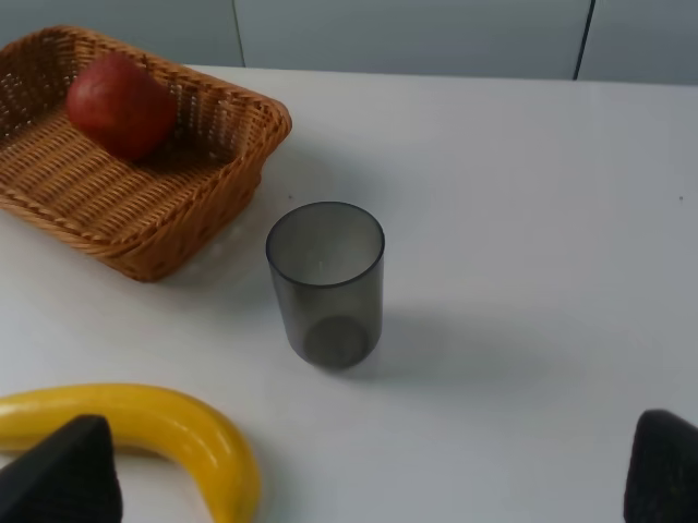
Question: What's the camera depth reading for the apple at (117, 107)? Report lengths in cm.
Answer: approximately 51 cm

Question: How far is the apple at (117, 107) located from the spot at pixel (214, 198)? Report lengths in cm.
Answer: approximately 12 cm

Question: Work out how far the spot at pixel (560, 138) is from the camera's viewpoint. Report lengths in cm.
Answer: approximately 59 cm

